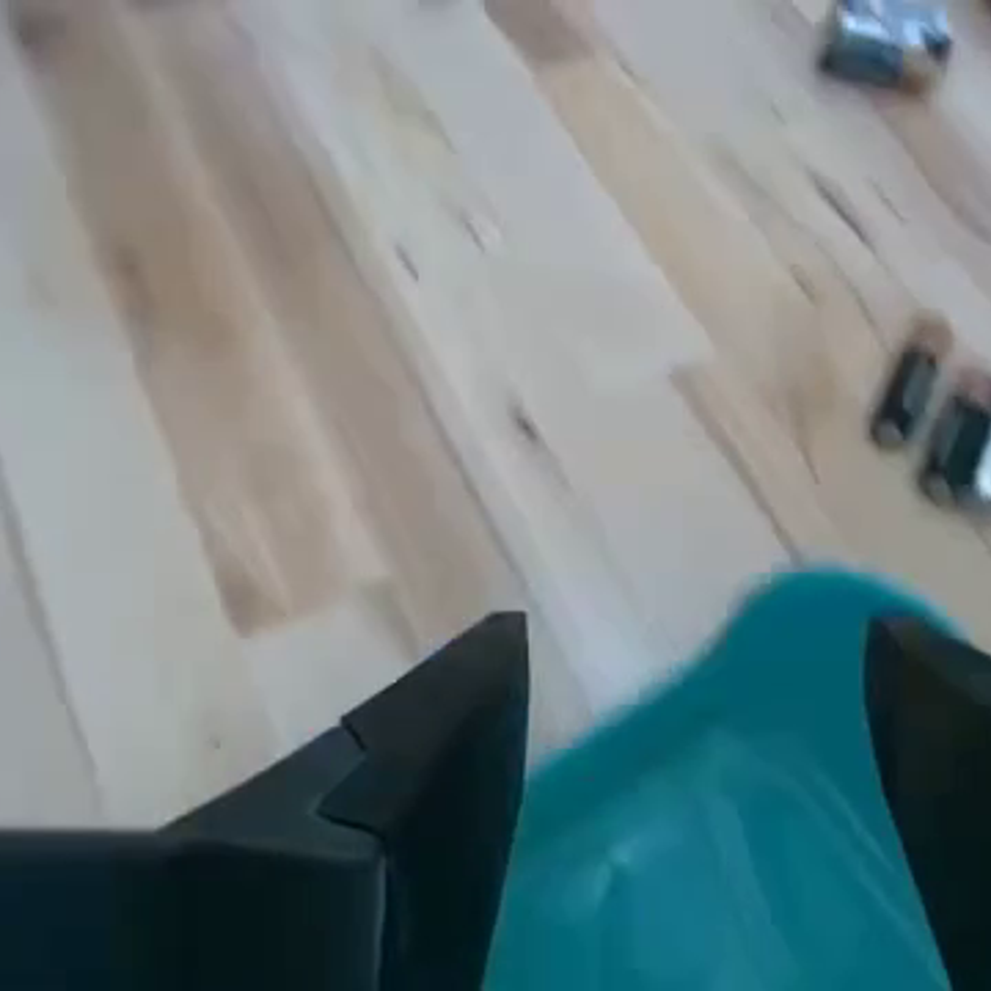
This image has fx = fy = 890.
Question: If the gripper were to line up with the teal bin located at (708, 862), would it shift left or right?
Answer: right

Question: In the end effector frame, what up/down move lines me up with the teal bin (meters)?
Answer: 0.112 down

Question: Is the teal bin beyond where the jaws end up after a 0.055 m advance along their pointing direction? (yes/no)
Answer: yes

